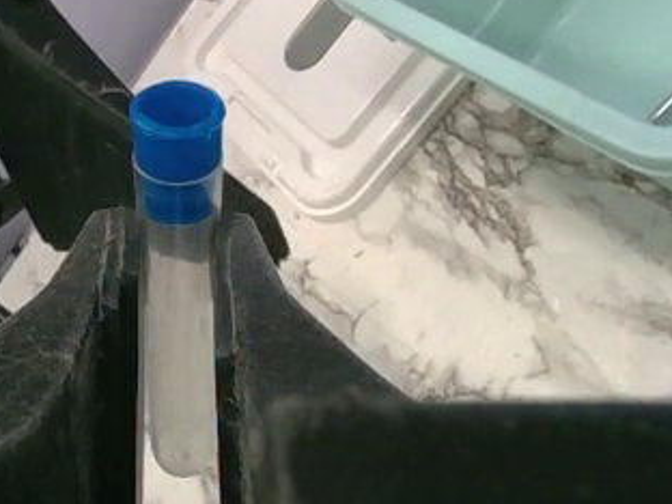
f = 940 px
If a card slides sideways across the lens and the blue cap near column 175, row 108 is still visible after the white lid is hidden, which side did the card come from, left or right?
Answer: right
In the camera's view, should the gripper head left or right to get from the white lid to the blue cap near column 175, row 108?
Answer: left
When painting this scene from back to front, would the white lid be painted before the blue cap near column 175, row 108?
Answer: yes
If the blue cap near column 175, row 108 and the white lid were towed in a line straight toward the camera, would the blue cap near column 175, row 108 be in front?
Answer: yes
